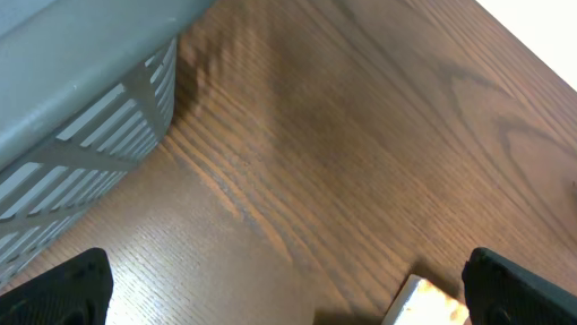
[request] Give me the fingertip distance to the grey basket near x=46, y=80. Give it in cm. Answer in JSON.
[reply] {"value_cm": 7.0}
